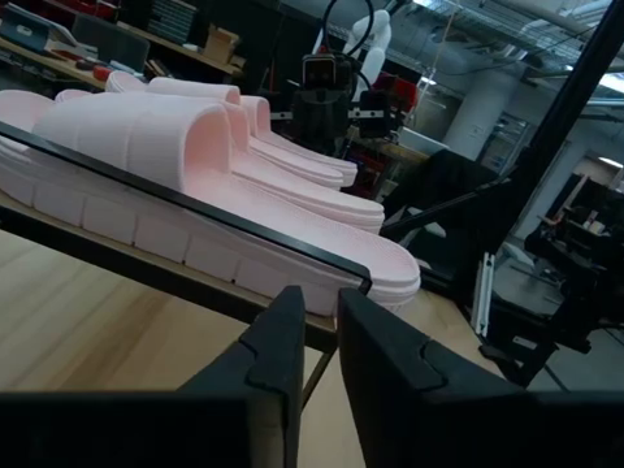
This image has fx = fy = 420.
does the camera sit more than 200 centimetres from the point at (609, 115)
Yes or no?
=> yes
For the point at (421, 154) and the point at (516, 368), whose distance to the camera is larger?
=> the point at (421, 154)
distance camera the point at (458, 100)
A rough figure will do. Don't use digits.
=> four hundred seventy-five centimetres
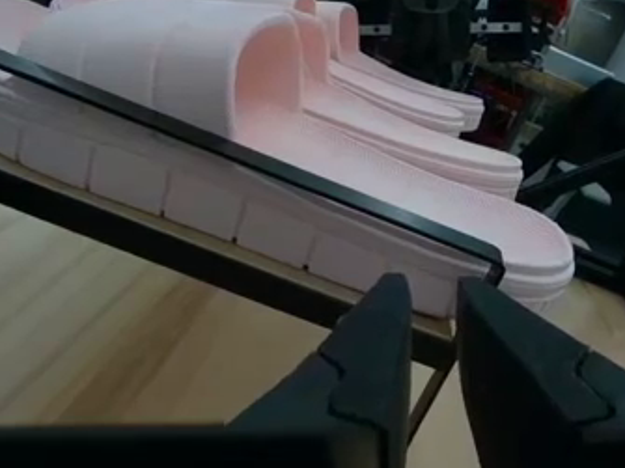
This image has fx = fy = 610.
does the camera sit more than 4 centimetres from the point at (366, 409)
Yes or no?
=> yes
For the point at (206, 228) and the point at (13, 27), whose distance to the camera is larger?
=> the point at (13, 27)
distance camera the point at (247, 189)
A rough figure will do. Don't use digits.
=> twenty centimetres
